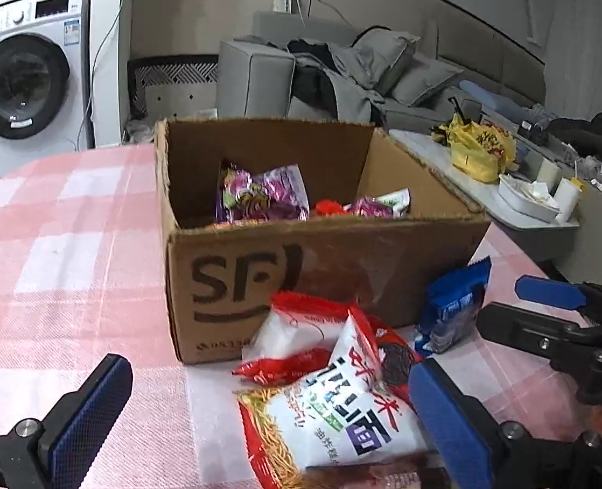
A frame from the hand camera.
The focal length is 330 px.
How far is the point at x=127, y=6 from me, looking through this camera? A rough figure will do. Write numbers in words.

One hundred forty-nine centimetres

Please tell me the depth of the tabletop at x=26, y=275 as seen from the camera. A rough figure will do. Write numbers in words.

Twenty-seven centimetres

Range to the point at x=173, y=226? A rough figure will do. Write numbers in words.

Sixteen centimetres

